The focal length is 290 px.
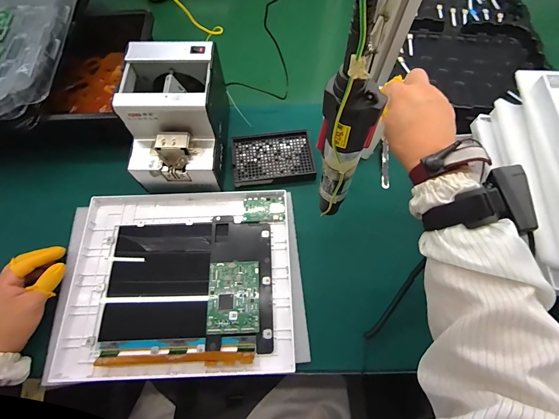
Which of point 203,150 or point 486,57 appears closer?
point 203,150

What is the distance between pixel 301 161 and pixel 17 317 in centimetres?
45.6

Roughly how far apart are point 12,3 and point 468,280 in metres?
0.823

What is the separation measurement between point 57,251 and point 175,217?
0.179 m

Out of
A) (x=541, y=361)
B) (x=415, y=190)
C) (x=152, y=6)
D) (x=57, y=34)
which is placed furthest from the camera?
(x=152, y=6)

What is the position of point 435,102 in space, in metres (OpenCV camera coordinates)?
(0.171, -0.118, 0.322)

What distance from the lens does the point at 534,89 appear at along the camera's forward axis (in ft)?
1.247

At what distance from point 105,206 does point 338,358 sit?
17.01 inches

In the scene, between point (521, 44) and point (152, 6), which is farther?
point (152, 6)

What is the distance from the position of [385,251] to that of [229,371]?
302mm

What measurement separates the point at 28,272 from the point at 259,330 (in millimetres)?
339

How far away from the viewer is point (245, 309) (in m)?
0.402

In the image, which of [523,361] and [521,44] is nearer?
[523,361]

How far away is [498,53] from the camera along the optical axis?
1.970ft

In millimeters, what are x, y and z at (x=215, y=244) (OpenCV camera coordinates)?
(-99, 54, 451)

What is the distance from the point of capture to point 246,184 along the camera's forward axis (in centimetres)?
49.0

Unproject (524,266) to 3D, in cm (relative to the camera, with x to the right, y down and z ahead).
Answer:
(21.8, 5.1, 26.1)

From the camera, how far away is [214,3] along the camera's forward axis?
2.732ft

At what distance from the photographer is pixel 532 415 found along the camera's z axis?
0.644 feet

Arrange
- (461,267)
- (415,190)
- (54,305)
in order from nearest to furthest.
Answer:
(461,267) → (415,190) → (54,305)

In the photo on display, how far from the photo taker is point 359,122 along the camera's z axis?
0.216m

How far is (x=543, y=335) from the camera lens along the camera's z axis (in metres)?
0.233

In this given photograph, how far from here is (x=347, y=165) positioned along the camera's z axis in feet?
0.902
